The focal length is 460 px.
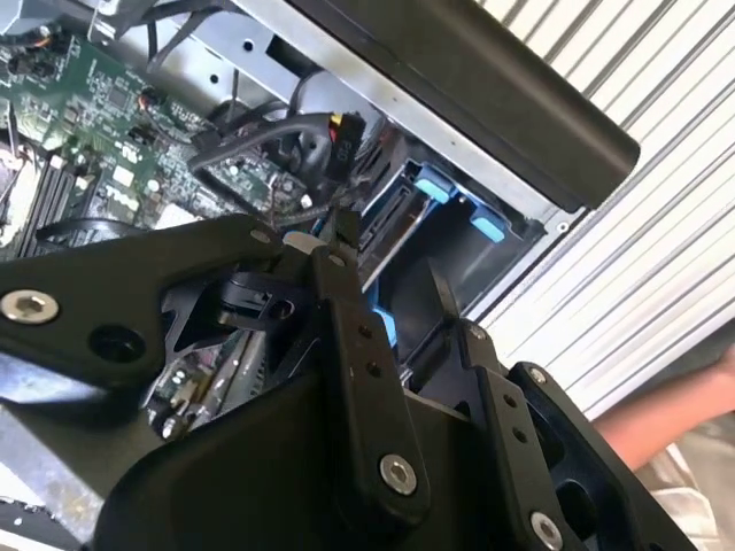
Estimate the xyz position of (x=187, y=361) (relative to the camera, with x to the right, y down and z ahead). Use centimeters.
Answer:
(-16.8, 8.1, 42.6)

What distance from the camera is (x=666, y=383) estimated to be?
59.3 cm

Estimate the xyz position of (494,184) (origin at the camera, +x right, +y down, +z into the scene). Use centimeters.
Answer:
(5.3, -3.7, 18.6)

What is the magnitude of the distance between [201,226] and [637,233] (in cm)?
38.2

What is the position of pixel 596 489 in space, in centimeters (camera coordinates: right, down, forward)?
(4.6, 4.3, 9.0)

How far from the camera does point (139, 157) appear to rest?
336 mm

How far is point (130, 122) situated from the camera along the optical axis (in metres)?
0.324

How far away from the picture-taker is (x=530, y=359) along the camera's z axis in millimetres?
446

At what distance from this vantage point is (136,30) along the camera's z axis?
306 millimetres

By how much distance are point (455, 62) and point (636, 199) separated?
0.271 meters

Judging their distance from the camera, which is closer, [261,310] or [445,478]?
[445,478]

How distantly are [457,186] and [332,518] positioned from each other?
6.44 inches

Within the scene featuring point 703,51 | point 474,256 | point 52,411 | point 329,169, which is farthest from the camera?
point 703,51

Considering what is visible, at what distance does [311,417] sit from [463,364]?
44mm

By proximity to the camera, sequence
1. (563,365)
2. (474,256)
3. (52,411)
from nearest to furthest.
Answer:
(52,411) → (474,256) → (563,365)

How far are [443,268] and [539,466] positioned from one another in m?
0.203

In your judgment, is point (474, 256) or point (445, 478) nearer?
point (445, 478)

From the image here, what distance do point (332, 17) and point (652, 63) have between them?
269 millimetres

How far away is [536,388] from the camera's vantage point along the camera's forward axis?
10.9 cm

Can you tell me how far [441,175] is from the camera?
200mm

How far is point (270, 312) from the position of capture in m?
0.105

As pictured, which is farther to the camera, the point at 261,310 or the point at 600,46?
the point at 600,46

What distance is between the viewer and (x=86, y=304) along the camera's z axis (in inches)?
2.65
